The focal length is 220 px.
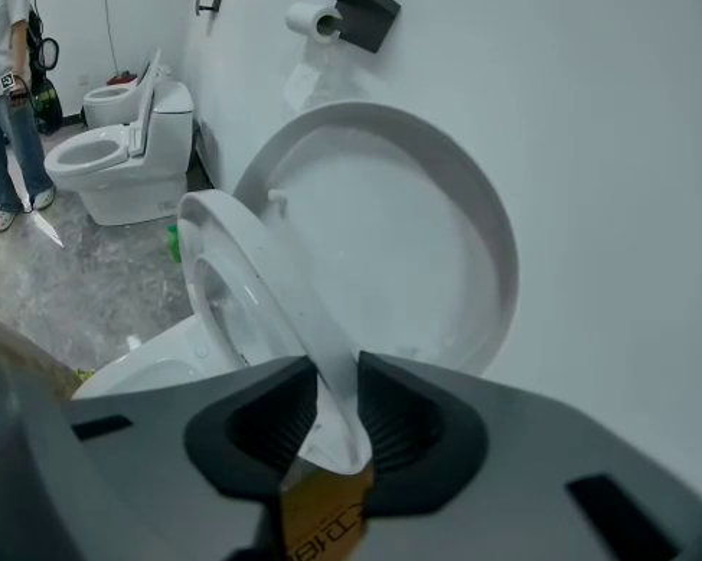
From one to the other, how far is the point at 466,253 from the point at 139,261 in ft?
4.054

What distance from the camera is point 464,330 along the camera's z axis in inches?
7.06

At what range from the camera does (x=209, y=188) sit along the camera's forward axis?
1.127 meters

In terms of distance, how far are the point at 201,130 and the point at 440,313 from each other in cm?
158.1

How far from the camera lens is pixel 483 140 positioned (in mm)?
227

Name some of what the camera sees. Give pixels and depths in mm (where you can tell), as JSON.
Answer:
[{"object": "white oval toilet seat", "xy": [242, 292]}, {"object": "upright lid", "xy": [418, 228], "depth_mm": 178}]

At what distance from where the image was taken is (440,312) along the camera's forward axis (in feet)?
0.635

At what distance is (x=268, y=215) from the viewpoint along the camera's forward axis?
27.4 centimetres

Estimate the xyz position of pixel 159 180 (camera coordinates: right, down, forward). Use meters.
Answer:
(-0.910, -0.443, 0.738)

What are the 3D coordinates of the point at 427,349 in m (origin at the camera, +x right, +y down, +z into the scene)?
(0.076, 0.070, 0.212)

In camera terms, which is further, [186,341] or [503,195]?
[186,341]

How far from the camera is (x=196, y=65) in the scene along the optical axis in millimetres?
755

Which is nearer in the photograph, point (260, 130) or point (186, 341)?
point (186, 341)

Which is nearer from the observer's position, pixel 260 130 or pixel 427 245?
pixel 427 245

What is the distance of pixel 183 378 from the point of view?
0.399 meters

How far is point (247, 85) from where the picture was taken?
1.668 feet

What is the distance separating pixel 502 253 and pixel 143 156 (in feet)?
3.813

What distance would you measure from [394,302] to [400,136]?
0.152 m
